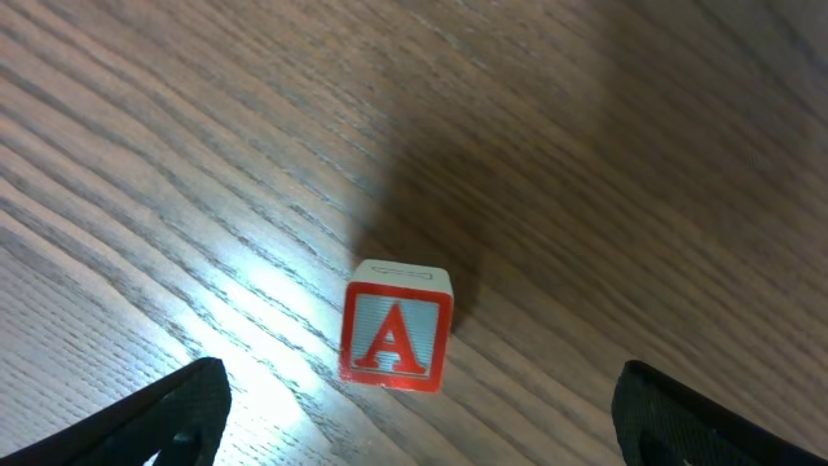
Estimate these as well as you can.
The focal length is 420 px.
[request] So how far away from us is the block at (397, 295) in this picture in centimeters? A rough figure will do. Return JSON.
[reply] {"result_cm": 12}
